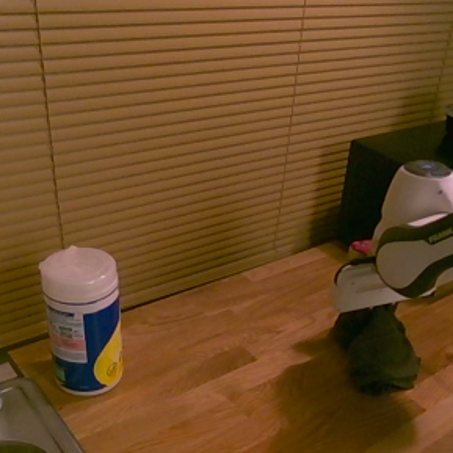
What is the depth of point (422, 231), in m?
0.784
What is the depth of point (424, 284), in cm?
80.2
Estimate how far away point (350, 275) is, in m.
0.970
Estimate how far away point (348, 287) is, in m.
0.971
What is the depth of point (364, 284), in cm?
98.0
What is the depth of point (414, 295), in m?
0.822
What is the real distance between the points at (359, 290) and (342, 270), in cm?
5.1
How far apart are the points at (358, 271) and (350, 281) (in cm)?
2.3
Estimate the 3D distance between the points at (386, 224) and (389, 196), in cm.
4.3
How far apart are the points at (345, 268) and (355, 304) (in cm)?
7.1
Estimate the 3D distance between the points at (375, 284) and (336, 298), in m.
0.067
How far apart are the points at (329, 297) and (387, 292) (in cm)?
9.6
